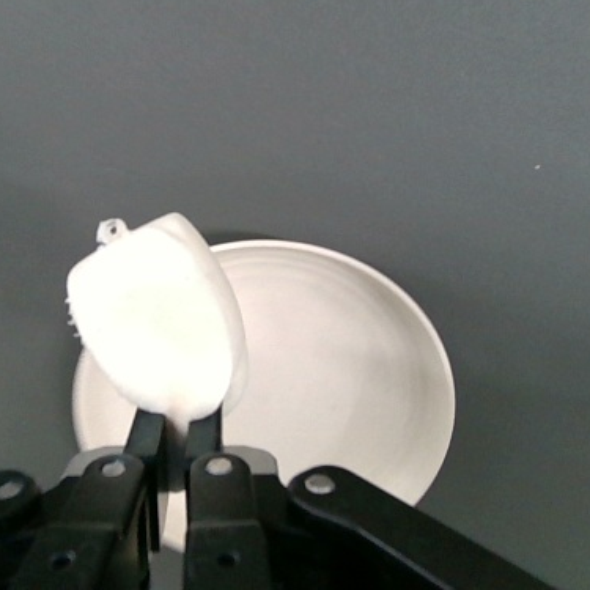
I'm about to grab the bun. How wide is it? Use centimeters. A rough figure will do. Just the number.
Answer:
4
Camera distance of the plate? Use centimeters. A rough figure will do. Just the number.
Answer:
33
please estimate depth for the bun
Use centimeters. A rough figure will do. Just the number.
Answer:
16
